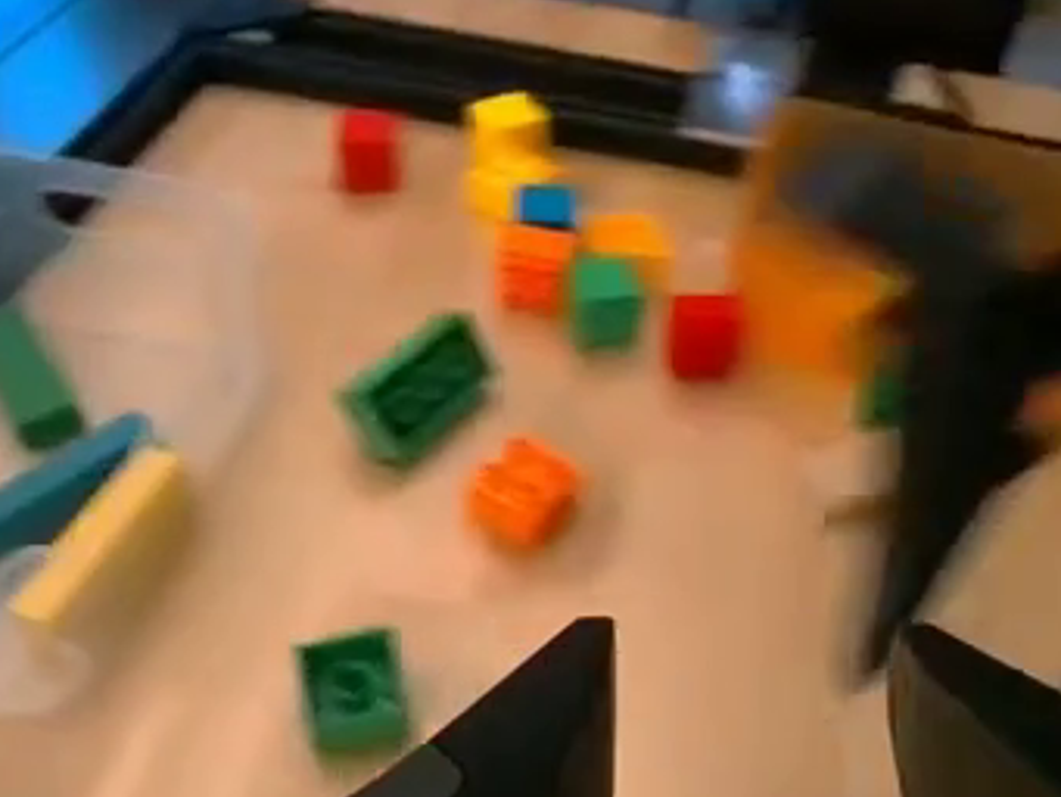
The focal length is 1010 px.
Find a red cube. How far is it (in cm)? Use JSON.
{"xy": [704, 315], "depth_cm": 44.1}
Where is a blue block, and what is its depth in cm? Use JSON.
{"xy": [20, 515], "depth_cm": 35.3}
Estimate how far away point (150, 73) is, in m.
0.549
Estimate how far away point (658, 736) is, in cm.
34.5
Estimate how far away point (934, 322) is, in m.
0.174
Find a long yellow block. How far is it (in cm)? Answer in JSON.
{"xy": [110, 558], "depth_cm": 34.1}
